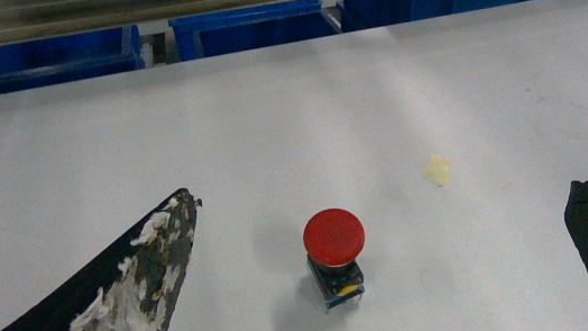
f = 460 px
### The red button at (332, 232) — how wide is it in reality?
3.7 cm

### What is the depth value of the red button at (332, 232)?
27.7 cm

